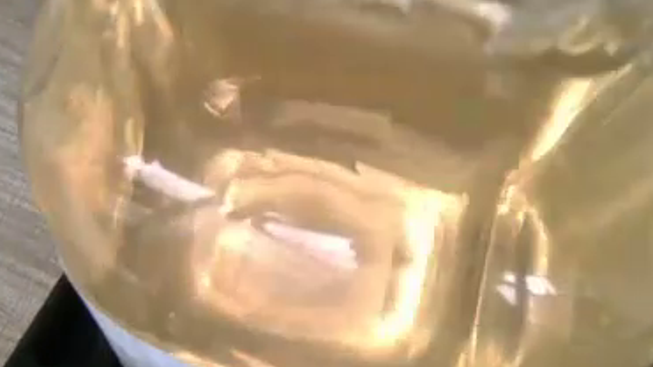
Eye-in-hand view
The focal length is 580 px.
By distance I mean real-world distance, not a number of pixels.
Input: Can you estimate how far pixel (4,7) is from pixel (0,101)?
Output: Approx. 36 millimetres.
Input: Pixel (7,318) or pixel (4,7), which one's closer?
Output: Pixel (7,318).
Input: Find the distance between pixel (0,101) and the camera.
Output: Approx. 181 millimetres.
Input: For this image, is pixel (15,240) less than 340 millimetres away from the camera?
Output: Yes.
